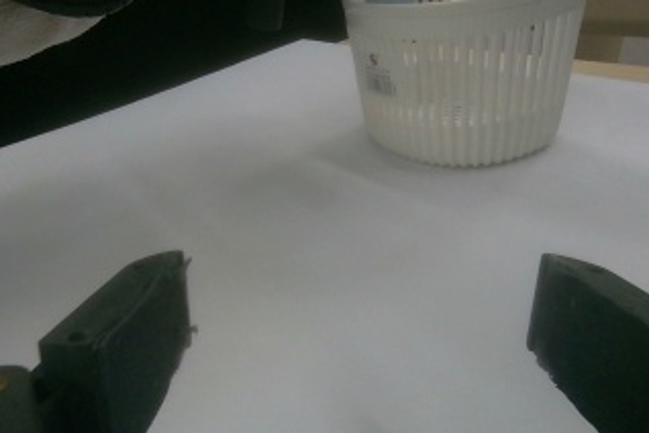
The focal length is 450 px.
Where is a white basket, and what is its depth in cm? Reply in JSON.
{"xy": [464, 60], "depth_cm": 25.5}
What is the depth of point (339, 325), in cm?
20.4
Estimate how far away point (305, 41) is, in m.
0.63
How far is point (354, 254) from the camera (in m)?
0.24
